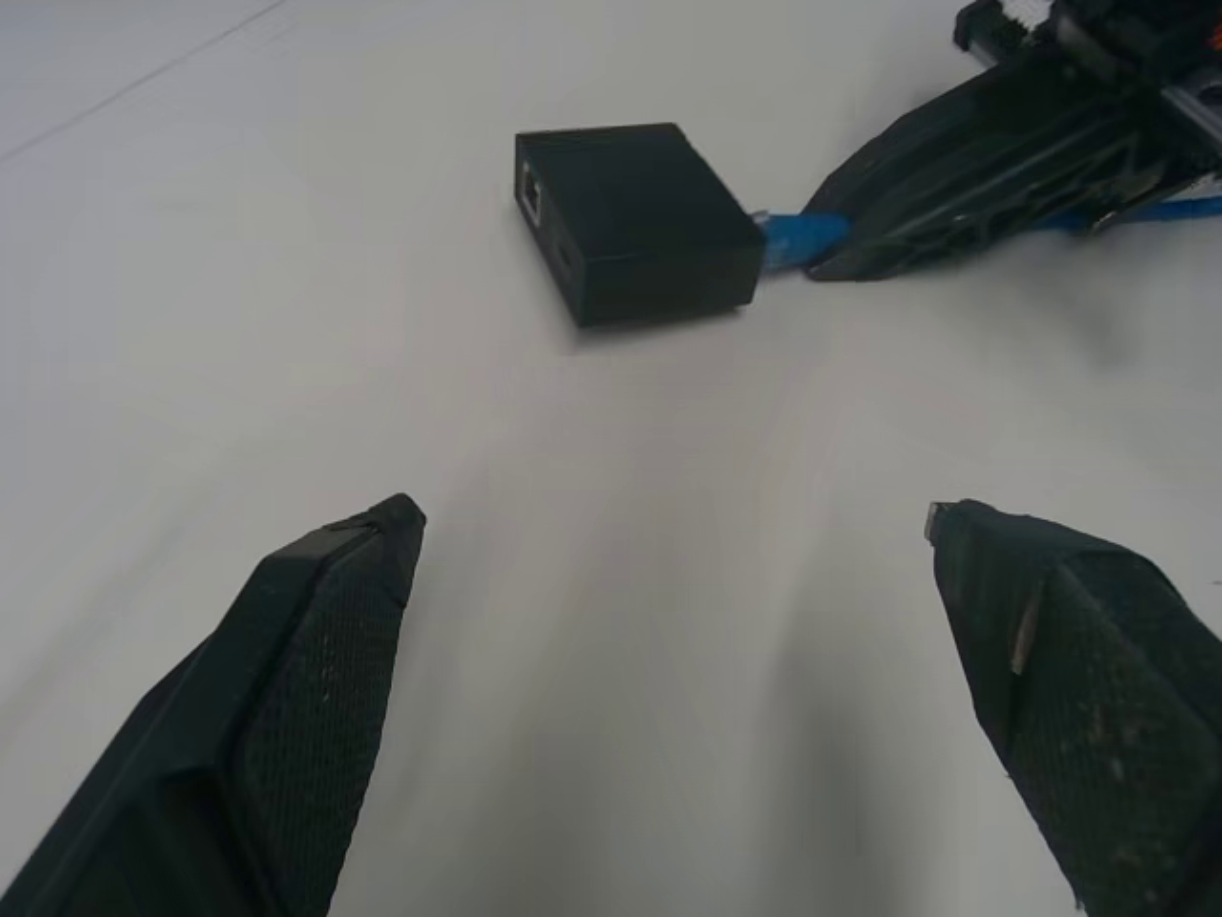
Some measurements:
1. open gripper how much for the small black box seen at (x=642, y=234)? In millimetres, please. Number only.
54
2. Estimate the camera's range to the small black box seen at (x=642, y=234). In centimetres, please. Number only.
18
